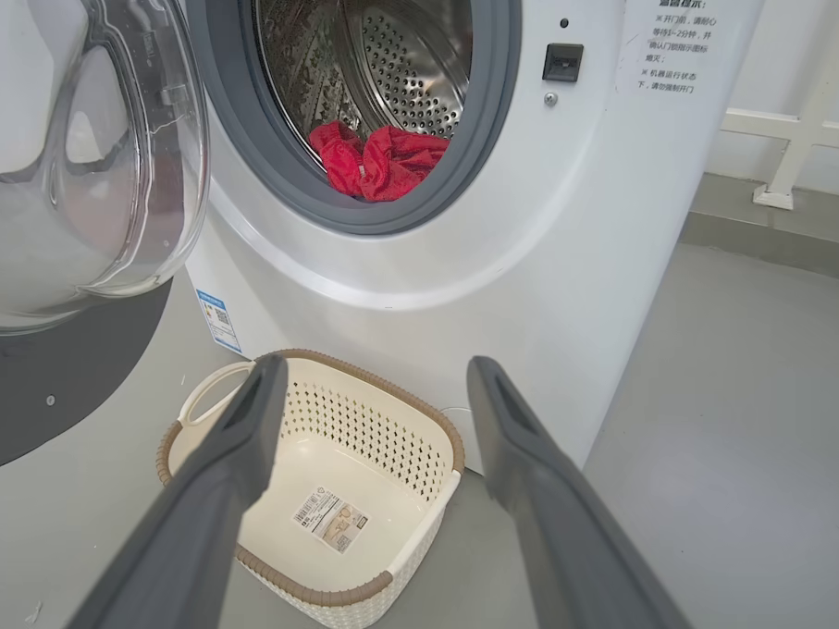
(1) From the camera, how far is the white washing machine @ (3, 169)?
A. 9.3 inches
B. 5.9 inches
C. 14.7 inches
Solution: A
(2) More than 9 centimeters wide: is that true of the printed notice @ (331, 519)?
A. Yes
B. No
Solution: B
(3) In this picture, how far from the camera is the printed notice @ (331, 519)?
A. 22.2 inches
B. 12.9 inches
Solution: A
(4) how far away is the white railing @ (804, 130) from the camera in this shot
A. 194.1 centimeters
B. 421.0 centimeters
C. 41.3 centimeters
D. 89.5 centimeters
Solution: D
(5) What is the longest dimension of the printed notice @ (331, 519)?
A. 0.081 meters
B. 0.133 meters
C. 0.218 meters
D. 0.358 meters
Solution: A
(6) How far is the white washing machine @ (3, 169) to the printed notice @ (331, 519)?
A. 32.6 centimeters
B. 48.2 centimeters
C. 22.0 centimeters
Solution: B
